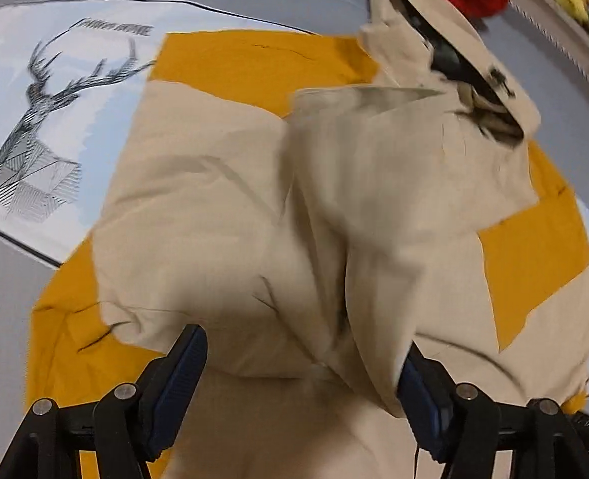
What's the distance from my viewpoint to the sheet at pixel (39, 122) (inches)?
8.0 in.
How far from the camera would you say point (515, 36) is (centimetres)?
49.6 cm.
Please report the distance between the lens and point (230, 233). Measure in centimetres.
19.9 cm.
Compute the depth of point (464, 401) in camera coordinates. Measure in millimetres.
66 mm.
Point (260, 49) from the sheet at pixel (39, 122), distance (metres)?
0.224 m.
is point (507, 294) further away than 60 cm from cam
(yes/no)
No.
